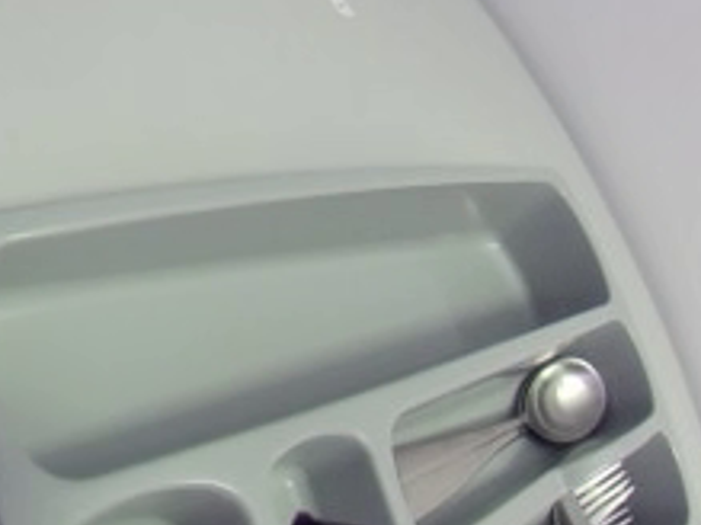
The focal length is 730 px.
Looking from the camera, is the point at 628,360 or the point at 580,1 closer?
the point at 628,360

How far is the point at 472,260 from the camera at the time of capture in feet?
1.374

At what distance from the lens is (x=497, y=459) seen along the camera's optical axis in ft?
1.138

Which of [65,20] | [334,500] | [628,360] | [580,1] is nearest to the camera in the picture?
[334,500]

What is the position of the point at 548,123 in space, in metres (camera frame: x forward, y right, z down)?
(0.638, 0.186, -0.124)

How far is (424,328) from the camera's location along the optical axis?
35.7 cm

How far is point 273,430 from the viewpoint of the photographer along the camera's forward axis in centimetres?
21.2

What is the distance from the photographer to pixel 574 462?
344mm

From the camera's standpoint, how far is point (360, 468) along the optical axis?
0.231 m

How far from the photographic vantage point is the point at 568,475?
34.1 centimetres

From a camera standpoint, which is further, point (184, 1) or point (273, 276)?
point (184, 1)

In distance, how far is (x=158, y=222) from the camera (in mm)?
228

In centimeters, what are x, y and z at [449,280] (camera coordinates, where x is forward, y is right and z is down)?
(39.3, 5.4, 0.8)

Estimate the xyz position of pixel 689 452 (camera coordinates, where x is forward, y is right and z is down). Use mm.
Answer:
(551, 296, 140)

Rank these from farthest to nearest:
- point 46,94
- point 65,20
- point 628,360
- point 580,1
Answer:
point 580,1, point 628,360, point 65,20, point 46,94

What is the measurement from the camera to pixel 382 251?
359 millimetres

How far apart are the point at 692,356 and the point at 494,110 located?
0.946 feet

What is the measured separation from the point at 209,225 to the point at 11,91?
0.102m

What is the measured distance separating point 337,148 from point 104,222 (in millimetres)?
193

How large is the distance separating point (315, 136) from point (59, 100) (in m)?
0.143

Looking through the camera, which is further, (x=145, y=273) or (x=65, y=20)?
(x=65, y=20)

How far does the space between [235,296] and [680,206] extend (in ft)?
1.617

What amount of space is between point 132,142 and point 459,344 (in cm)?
18.9
